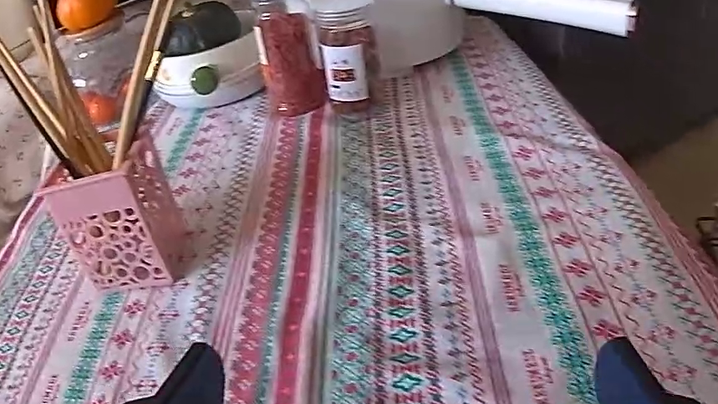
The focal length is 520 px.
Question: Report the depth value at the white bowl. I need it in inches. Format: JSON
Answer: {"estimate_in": 21.5}

